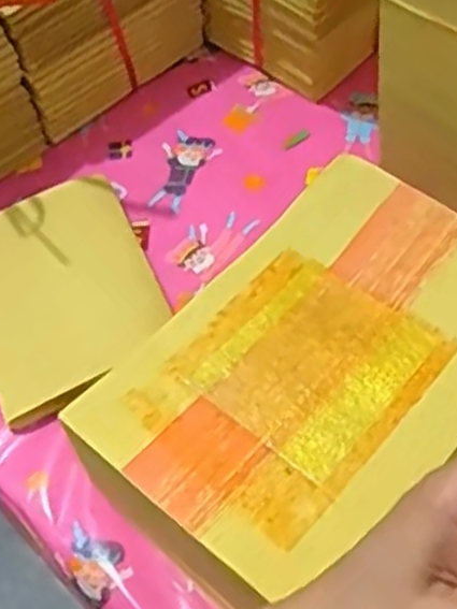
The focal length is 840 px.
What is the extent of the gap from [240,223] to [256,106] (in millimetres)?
123

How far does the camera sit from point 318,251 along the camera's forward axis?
18.93 inches

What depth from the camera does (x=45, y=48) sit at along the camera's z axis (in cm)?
58.5

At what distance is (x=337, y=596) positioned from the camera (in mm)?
302

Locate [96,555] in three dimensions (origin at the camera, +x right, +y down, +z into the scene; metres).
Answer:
(-0.071, 0.135, 0.468)

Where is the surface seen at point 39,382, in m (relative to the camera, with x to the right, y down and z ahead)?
(-0.122, 0.050, 0.552)

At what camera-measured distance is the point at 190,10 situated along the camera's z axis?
2.148 ft

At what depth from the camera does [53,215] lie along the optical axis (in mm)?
583

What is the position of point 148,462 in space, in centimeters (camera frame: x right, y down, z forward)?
(-3.8, 7.5, 41.3)

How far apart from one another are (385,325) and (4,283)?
0.262 meters

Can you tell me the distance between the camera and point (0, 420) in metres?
0.521

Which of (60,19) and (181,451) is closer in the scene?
(181,451)

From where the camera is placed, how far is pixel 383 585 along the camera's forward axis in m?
0.294

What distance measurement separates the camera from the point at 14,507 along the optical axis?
1.643ft

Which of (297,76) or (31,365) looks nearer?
(31,365)

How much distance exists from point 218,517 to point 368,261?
16.8cm

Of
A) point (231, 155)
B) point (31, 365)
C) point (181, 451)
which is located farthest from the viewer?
point (231, 155)

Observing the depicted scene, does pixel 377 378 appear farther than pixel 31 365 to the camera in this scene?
No

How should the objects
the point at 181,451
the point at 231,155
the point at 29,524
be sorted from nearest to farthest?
the point at 181,451
the point at 29,524
the point at 231,155

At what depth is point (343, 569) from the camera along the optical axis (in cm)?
31.0

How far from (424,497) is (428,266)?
0.631ft

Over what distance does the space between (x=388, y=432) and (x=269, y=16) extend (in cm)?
34.3

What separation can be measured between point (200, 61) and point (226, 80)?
0.108 ft
